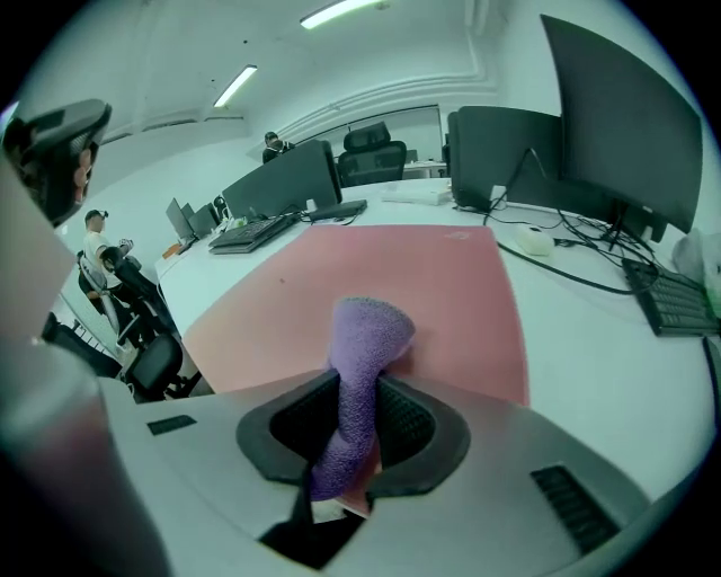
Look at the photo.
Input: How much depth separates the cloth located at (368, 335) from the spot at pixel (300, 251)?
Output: 249 mm
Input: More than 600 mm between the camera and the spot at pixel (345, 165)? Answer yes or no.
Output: Yes
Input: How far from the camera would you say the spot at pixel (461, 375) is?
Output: 110 mm
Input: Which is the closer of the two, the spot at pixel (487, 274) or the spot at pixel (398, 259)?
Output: The spot at pixel (487, 274)
